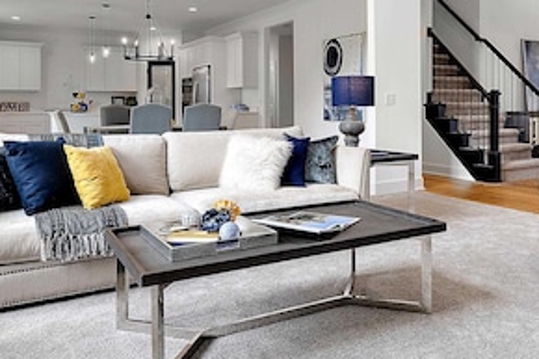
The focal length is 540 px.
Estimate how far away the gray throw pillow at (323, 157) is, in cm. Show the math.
Opposite edges: (322, 138), (320, 184)
True span ~ 35.5 cm
Apparent span = sqrt((322 - 320)**2 + (184 - 138)**2) = 46 px
Depth = focal length * true span / apparent span = 540 * 35.5 / 46 = 416.7 cm
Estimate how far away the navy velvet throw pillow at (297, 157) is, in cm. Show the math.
Opposite edges: (298, 136), (293, 186)
True span ~ 37.8 cm
Apparent span = sqrt((298 - 293)**2 + (186 - 136)**2) = 50 px
Depth = focal length * true span / apparent span = 540 * 37.8 / 50 = 408.2 cm
